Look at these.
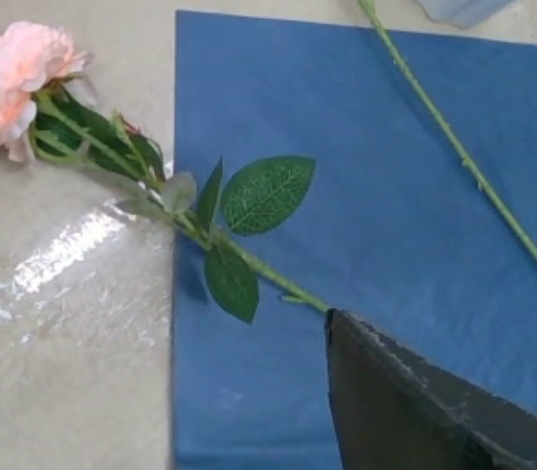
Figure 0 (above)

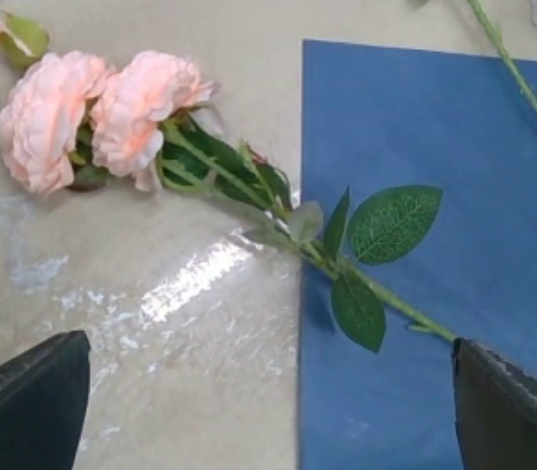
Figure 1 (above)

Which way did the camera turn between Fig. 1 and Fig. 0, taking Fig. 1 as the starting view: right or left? right
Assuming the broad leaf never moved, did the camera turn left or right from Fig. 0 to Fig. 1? left
